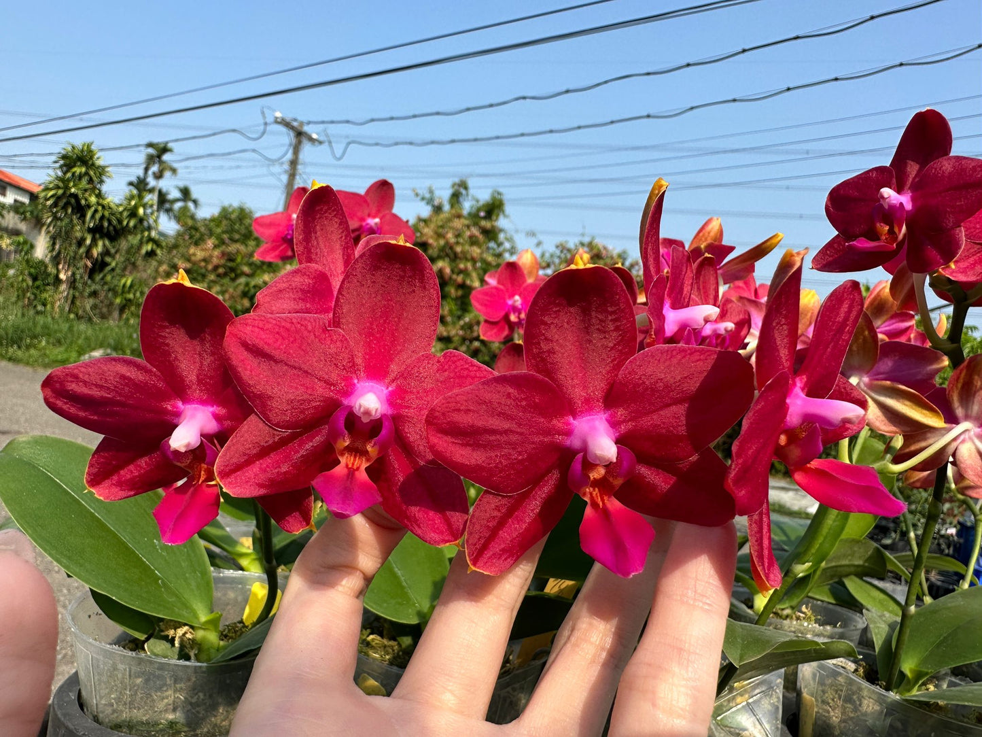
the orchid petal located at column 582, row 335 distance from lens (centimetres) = 16.5
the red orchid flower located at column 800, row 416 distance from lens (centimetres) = 17.3
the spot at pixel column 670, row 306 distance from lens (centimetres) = 18.6
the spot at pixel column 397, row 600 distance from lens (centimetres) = 25.4
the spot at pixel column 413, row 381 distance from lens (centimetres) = 17.3
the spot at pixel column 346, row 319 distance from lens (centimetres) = 17.2
